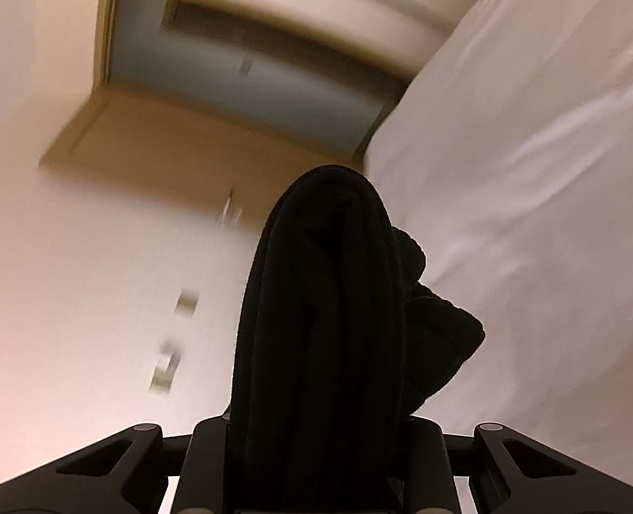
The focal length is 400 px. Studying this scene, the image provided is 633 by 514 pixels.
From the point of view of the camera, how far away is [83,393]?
1.43 meters

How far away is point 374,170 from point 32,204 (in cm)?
175.6

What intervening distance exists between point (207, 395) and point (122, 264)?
756 millimetres

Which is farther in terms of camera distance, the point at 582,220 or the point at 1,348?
the point at 1,348

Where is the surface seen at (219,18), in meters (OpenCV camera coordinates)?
(-0.658, -1.666, 2.381)

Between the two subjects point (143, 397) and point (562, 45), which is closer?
point (562, 45)

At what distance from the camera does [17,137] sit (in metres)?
1.90

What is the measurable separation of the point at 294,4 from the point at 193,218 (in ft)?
4.00

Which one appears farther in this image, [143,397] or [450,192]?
[143,397]

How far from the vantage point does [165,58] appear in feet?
8.38

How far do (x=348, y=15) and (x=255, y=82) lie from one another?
159.8 cm

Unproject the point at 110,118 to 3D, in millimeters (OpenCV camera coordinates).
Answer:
(-1272, -905, 2199)

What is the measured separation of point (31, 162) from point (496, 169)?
234.1 cm

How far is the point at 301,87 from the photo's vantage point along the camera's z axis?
3.23 metres

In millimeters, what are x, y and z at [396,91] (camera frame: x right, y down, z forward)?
(723, -1542, 3462)

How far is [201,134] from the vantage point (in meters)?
2.35

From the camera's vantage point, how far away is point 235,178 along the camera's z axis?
2232 mm

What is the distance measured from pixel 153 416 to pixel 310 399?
1693 mm

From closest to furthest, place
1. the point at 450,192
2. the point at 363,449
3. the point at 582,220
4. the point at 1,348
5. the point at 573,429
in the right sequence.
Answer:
the point at 363,449, the point at 573,429, the point at 582,220, the point at 450,192, the point at 1,348

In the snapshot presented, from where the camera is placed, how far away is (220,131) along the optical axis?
241.5cm

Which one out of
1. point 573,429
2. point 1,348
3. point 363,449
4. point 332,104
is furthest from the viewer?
point 332,104

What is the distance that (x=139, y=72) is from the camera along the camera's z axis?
258.5 cm

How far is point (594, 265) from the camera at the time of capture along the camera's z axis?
402 millimetres
